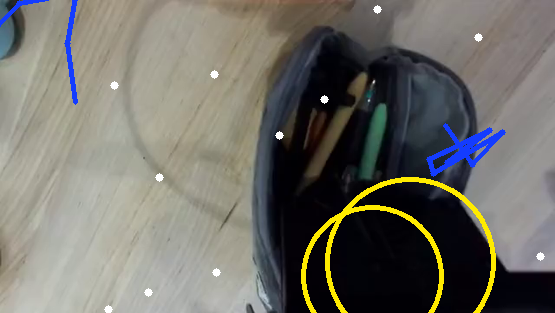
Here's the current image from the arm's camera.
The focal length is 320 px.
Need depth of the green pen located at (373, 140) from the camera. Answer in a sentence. It's roughly 8.5 inches from the lens.
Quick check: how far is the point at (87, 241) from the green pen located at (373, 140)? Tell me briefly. About 10.1 inches apart.
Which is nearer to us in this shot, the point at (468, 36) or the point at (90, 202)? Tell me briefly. The point at (468, 36), I think.
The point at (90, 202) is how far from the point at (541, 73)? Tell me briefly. Roughly 14.6 inches in a straight line.
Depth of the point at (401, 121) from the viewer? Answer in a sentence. It's roughly 8.3 inches from the lens.
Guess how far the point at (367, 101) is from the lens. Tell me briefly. 7.9 inches.
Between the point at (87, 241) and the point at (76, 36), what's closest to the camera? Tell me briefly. Looks like the point at (76, 36).
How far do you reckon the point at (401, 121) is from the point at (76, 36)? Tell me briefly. Roughly 9.5 inches.
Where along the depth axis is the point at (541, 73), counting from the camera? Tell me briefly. 9.2 inches.
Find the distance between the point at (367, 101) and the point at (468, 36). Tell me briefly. Approximately 3.9 inches.
